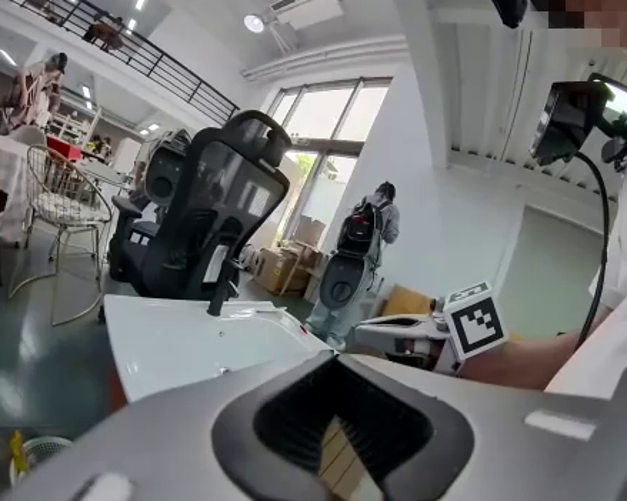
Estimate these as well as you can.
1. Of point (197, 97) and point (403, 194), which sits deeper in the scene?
point (197, 97)
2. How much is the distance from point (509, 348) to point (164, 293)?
93 centimeters
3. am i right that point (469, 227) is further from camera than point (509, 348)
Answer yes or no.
yes
